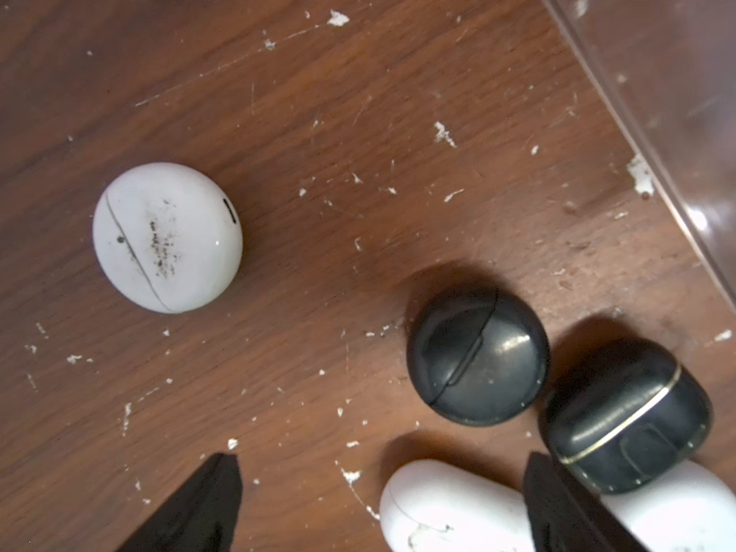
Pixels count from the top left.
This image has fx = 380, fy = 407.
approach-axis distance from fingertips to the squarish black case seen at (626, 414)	2.8 cm.
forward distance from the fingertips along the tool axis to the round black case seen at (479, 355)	3.5 cm.
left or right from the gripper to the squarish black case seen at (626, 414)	Right.
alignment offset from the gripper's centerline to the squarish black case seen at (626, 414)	Right: 8.5 cm, down: 2.0 cm.
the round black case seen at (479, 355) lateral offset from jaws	Right: 3.4 cm.
